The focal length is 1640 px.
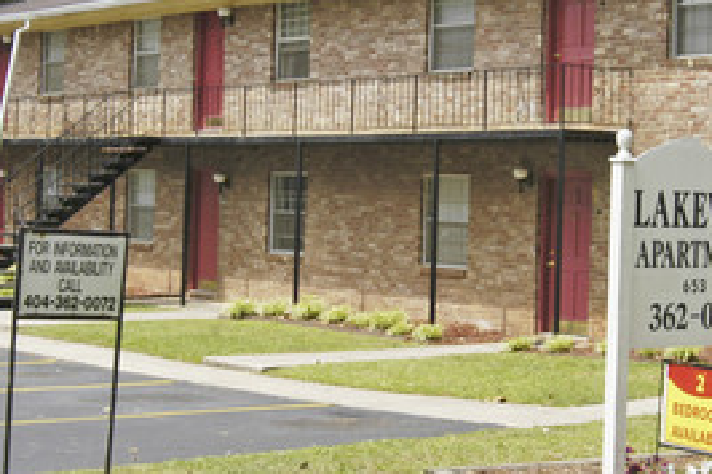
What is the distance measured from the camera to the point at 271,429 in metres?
13.4

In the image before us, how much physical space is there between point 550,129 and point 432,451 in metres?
9.56

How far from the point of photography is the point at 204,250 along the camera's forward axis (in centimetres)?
2969

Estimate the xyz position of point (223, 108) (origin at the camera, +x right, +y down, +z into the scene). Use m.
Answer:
(-2.29, -2.24, 28.72)

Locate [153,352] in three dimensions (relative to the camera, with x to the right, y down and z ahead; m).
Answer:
(-2.39, 1.37, 19.97)

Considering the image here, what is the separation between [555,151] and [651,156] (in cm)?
1283

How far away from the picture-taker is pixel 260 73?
28.1 meters

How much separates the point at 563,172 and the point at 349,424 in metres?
7.35

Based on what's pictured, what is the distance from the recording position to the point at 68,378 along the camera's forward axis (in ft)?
57.7

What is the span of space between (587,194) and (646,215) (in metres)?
12.7

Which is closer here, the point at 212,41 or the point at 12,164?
the point at 212,41

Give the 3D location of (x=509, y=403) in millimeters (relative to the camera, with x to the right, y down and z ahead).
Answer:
(1425, 1536, 15162)

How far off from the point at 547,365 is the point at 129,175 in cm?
1475

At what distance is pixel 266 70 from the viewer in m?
28.0

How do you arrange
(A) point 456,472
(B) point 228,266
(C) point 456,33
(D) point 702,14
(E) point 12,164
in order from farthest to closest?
1. (E) point 12,164
2. (B) point 228,266
3. (C) point 456,33
4. (D) point 702,14
5. (A) point 456,472

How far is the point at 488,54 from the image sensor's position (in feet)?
76.4

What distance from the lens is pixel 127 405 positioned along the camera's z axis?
15115mm

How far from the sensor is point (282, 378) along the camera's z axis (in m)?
17.4

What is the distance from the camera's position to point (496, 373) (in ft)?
57.2

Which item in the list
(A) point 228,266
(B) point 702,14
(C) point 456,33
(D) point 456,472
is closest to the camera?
(D) point 456,472

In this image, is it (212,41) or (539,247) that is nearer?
(539,247)

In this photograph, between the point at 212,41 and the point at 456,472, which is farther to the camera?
the point at 212,41

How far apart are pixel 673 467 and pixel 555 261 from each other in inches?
447
